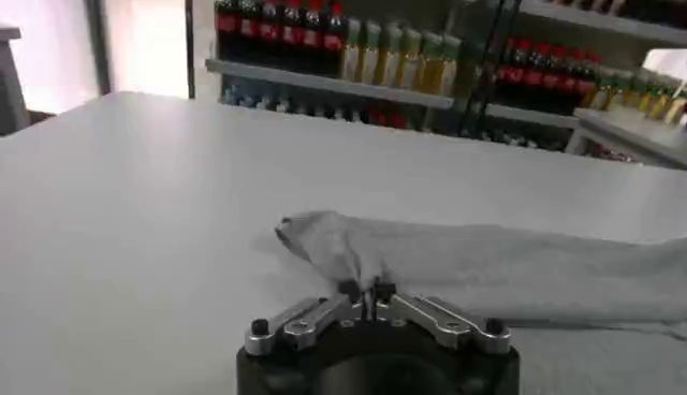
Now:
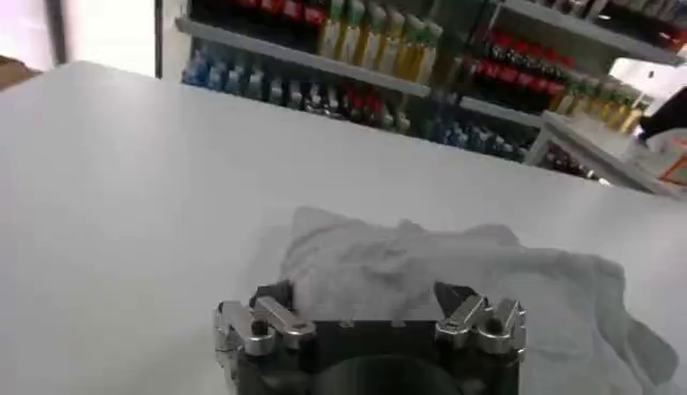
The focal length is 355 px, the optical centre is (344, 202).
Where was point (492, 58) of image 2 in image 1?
[513, 63]
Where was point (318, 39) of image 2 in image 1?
[338, 64]
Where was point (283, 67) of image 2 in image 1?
[308, 94]
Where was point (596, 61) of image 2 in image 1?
[626, 55]
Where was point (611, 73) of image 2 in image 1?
[644, 65]
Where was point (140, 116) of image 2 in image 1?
[174, 130]
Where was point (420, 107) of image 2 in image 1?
[444, 120]
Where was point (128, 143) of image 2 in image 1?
[164, 150]
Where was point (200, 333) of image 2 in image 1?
[235, 303]
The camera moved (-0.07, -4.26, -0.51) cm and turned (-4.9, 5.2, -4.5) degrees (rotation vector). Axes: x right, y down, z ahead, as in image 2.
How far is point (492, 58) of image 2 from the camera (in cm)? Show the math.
Match in image 1: (513, 63)
Lens distortion: small
Without the rotation = (513, 63) rotated by (4.9, -5.2, 4.5) degrees = (492, 46)
Shift in y = 46 - 58 = -12 px
Pixels from centre = 46 - 202 = -156 px
Depth = (focal length * move down - pixels from centre * move ahead) / shift = (355 * (-4.26) - (-156) * (-0.51)) / (-12) = (-1512.3 - 79.56) / (-12) = -1591.86 / (-12) = 132.7 cm
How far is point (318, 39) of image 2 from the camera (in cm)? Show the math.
Match in image 1: (338, 64)
Lens distortion: small
Without the rotation = (338, 64) rotated by (4.9, -5.2, 4.5) degrees = (317, 26)
Shift in y = 26 - 39 = -13 px
Pixels from centre = 26 - 202 = -176 px
Depth = (focal length * move down - pixels from centre * move ahead) / shift = (355 * (-4.26) - (-176) * (-0.51)) / (-13) = (-1512.3 - 89.76) / (-13) = -1602.06 / (-13) = 123.2 cm
